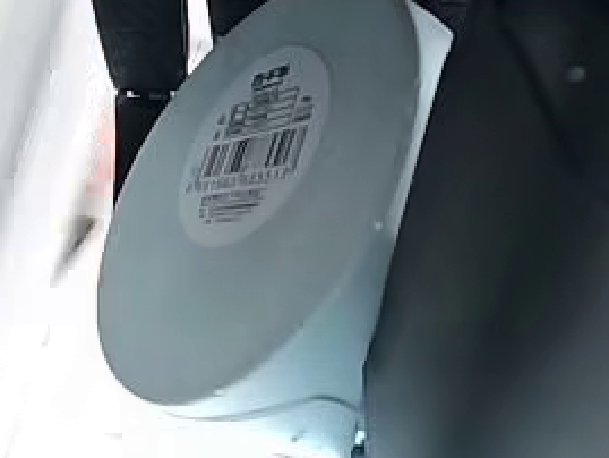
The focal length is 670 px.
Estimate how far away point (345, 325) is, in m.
0.073
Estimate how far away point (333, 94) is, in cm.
9.0
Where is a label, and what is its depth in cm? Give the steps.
Pixel: (254, 148)
Edges: (205, 246), (305, 47)
Size in pixels = √((305 - 205)² + (246 - 47)²) = 223 px
Real size ≈ 3.3 cm
Distance from the camera = focal length × real size / size in pixels = 670 × 3.3 / 223 = 9.9 cm
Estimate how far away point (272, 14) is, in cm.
11.3
